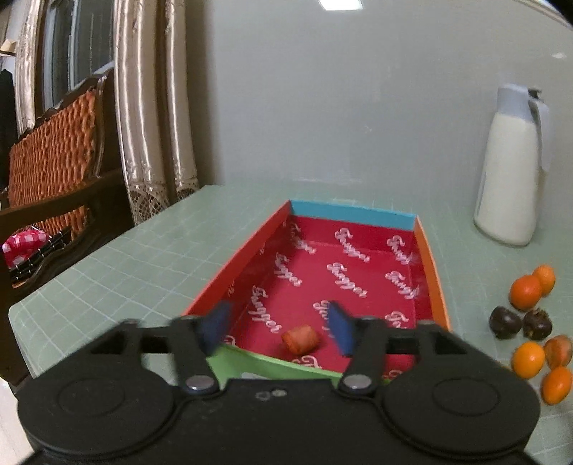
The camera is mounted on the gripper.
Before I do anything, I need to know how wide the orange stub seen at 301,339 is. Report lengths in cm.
2.5
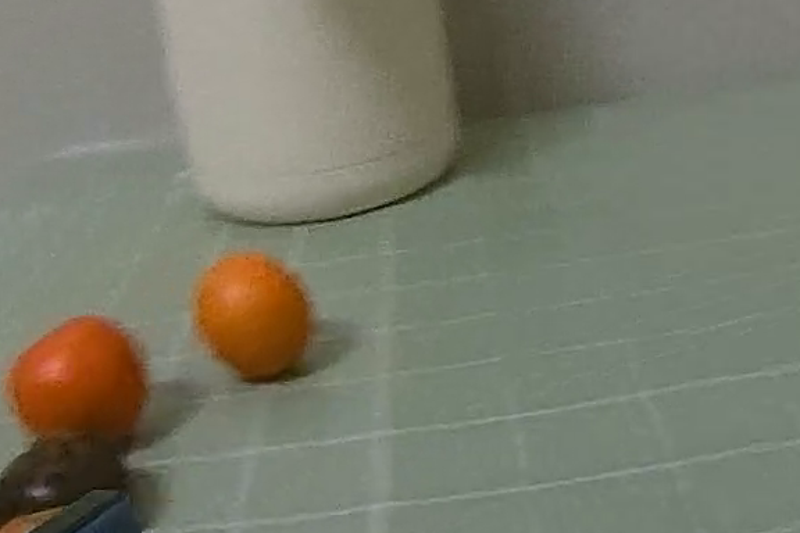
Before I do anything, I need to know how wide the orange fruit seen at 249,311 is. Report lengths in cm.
3.8
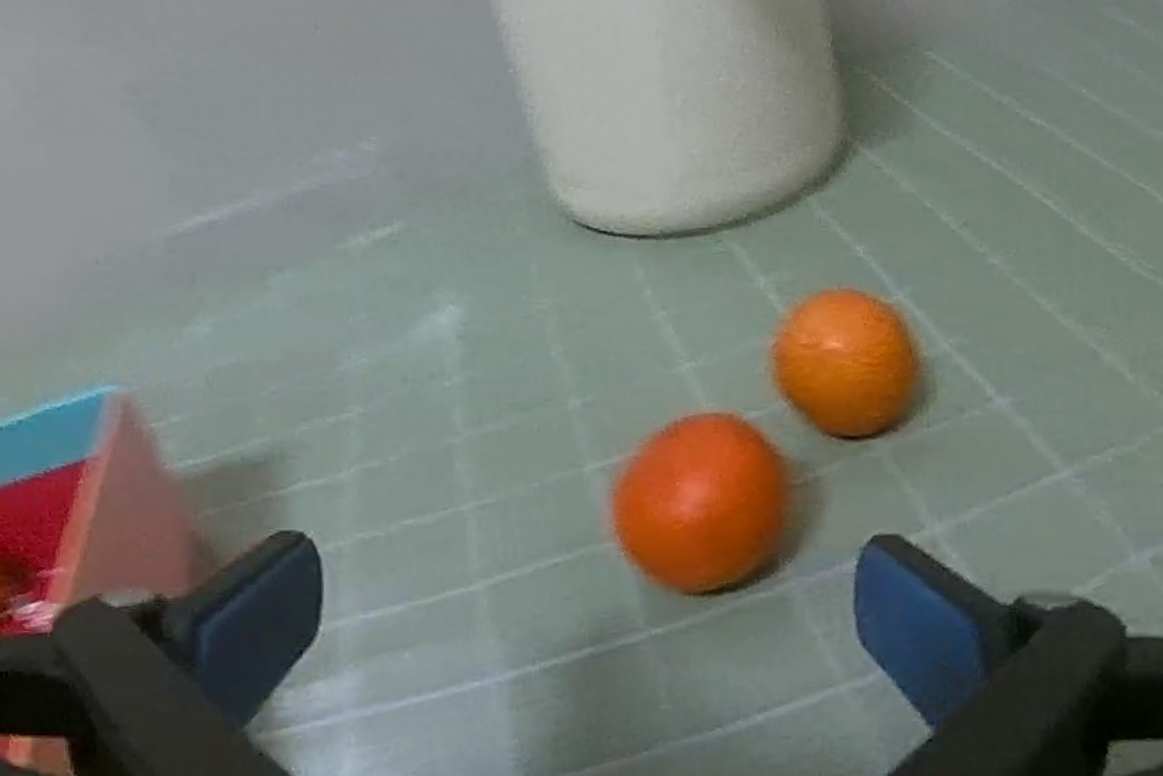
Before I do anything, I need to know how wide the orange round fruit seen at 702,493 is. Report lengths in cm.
3.9
